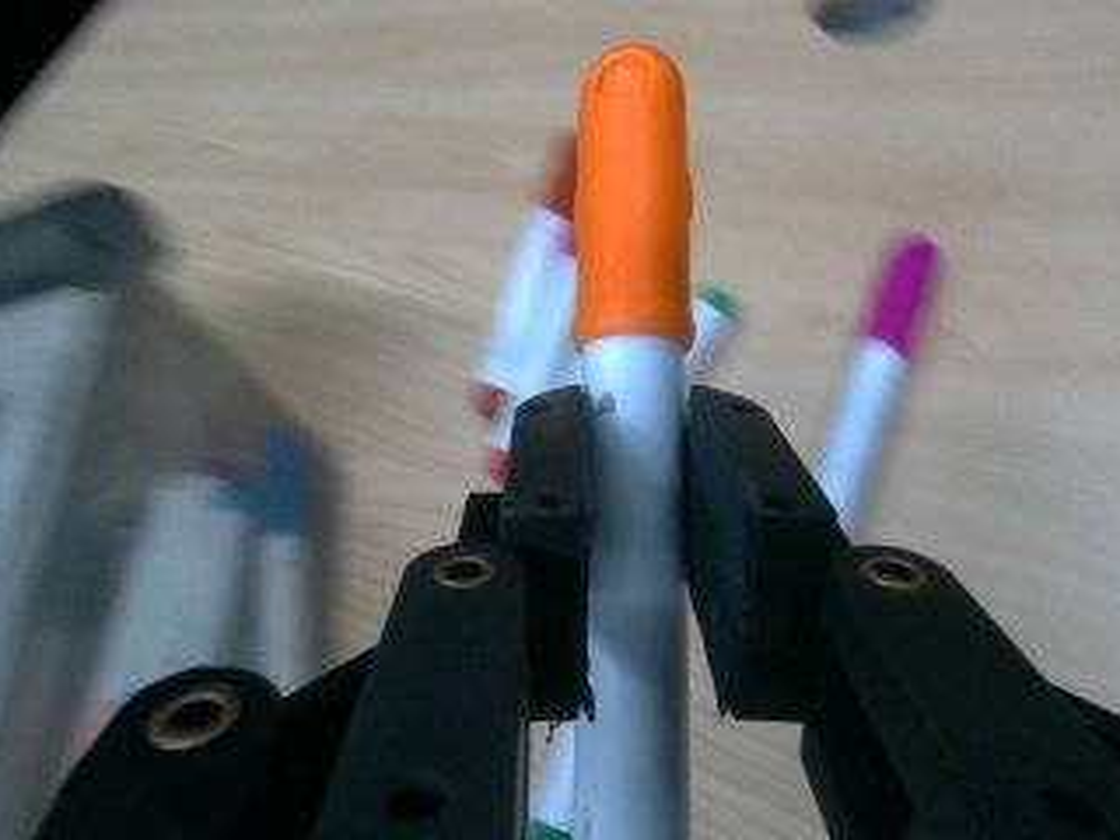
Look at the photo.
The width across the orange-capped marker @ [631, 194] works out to 17 mm.
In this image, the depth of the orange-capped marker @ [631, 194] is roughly 104 mm.
